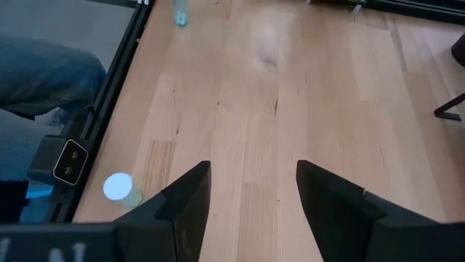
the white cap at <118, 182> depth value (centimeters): 23
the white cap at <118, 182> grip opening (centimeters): 3
